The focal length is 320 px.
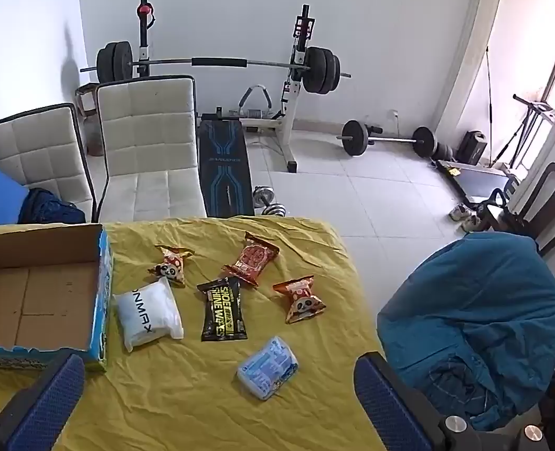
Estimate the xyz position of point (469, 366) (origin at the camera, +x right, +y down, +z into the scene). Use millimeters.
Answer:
(611, 397, 798)

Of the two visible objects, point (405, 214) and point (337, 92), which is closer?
point (405, 214)

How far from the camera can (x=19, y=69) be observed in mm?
1014

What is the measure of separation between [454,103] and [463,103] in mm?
123

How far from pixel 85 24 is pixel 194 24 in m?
0.779

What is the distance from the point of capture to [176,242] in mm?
688

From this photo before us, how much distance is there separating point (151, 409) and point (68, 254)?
0.365 m

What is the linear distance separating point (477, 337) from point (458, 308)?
4.58 inches

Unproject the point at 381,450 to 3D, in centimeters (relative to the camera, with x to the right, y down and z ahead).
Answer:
(20.8, 38.8, 45.8)

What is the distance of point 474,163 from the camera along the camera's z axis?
2.984m

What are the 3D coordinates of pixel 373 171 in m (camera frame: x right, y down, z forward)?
(0.776, -0.439, 2.491)

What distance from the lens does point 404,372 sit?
82.8 cm

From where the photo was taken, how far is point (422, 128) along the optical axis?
2.771 metres

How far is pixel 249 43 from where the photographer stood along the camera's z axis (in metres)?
2.016

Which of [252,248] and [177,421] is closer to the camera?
[177,421]

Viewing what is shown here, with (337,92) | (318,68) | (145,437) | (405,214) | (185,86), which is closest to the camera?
(145,437)

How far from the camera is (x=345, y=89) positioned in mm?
2464

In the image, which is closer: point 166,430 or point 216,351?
point 166,430

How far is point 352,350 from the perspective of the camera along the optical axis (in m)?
0.582

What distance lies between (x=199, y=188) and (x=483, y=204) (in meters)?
2.277

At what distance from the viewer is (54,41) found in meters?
1.320

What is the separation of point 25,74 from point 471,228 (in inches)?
117.31

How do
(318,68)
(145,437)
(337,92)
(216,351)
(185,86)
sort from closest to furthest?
(145,437) → (216,351) → (185,86) → (318,68) → (337,92)
